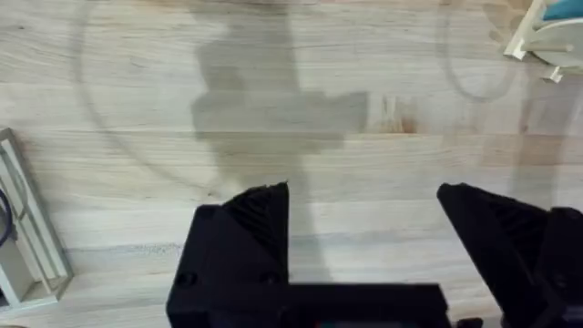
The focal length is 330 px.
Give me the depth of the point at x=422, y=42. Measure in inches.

14.8 inches.

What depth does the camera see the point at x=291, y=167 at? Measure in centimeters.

39.8 centimeters.

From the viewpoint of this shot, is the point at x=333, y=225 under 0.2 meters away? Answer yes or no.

No.

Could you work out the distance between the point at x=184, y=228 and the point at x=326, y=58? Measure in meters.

0.257 meters.

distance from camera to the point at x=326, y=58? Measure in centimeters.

36.1 centimeters.

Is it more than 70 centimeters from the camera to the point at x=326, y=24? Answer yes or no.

No.

